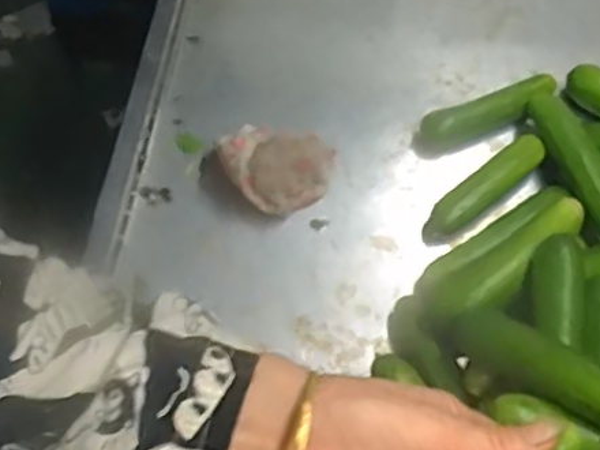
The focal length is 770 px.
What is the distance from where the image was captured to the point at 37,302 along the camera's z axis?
0.348m

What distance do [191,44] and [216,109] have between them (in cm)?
6.3

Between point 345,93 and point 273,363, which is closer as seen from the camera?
point 273,363

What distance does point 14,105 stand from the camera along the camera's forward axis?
1506 millimetres

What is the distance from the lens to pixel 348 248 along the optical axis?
586 mm

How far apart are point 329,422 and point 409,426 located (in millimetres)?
34

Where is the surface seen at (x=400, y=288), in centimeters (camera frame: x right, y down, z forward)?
(7.3, 4.6, 56.8)

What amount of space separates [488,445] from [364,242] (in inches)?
10.24

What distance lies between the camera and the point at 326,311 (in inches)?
21.93

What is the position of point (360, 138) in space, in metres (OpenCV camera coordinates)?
(0.050, -0.072, 0.630)

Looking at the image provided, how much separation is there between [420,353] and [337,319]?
0.243 feet

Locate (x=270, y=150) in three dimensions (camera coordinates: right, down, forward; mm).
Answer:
(-22, -56, 576)

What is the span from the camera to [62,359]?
0.344m

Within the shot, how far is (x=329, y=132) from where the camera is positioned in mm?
632

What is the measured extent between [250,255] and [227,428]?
0.244 meters

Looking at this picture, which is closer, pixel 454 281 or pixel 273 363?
pixel 273 363

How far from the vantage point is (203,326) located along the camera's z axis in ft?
1.180

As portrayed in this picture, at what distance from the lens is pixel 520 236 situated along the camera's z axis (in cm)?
52.7

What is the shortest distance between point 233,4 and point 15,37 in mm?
1045

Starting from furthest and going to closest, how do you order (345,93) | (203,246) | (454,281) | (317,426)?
(345,93) > (203,246) > (454,281) > (317,426)

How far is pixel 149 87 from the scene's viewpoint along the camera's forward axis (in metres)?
0.605

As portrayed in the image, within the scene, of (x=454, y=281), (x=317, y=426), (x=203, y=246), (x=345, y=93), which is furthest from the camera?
(x=345, y=93)

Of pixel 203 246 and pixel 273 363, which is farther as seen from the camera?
pixel 203 246
